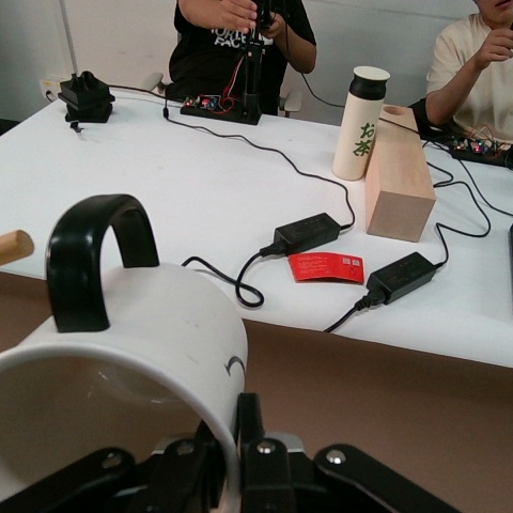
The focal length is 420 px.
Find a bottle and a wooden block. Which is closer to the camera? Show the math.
Bottle: at (367, 90), depth ≈ 75.8 cm
Wooden block: at (400, 191), depth ≈ 68.6 cm
Depths: 68.6 < 75.8
Answer: wooden block
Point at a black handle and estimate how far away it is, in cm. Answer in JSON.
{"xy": [74, 248], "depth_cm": 11.9}
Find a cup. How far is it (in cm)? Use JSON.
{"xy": [138, 358], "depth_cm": 12.1}
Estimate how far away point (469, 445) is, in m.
0.452
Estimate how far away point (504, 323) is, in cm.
60.9
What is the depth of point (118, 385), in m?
0.209
